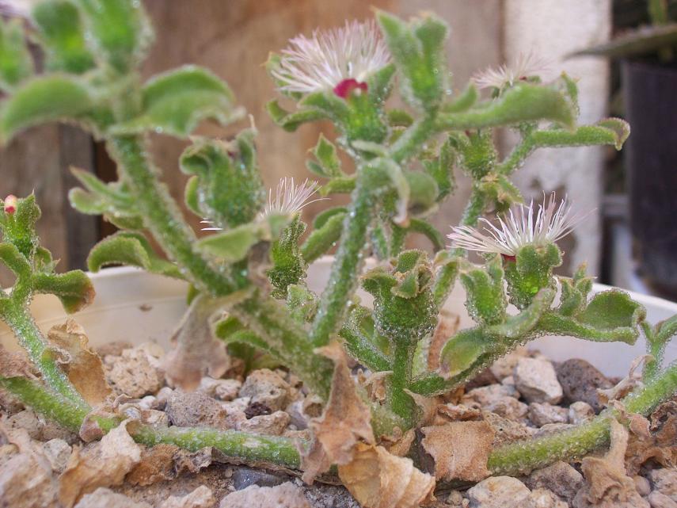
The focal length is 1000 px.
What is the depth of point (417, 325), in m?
0.157
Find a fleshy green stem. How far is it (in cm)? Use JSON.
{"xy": [345, 263], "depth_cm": 14.2}
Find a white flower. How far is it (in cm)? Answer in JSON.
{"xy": [519, 229], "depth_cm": 17.0}
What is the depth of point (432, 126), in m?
0.136
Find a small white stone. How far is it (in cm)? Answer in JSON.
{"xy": [537, 380], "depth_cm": 19.9}
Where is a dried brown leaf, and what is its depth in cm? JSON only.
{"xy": [337, 420], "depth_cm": 14.2}
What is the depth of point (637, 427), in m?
0.161
